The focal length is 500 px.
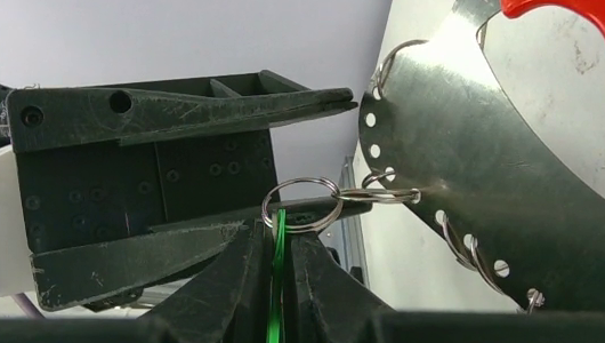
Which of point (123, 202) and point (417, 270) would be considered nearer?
point (123, 202)

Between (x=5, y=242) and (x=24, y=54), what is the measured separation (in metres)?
0.502

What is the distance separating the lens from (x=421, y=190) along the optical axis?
14.8cm

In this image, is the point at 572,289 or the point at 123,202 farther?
the point at 123,202

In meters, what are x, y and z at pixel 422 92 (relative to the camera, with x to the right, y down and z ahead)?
(0.035, -0.023, 0.145)

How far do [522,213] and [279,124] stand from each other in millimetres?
75

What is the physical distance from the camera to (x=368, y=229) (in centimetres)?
54.9

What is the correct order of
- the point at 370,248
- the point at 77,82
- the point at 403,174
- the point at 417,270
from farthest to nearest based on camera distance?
the point at 77,82 > the point at 370,248 > the point at 417,270 > the point at 403,174

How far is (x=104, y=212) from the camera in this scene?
0.187 meters

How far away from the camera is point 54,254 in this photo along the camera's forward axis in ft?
0.570

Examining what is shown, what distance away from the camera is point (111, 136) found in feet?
0.569

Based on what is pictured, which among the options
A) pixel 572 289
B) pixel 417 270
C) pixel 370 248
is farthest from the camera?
pixel 370 248

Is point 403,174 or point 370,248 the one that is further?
point 370,248

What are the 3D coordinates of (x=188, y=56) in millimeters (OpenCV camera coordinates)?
(-140, -141, 604)

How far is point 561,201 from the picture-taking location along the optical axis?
0.425 ft

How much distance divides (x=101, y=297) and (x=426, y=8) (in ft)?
1.157

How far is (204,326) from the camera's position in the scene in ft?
0.221

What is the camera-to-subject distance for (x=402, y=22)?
49.9cm

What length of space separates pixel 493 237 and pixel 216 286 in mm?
84

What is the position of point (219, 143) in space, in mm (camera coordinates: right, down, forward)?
(-35, -12, 208)

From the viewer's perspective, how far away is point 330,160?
0.706 metres

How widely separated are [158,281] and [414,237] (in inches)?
9.89

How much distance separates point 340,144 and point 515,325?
66.0cm
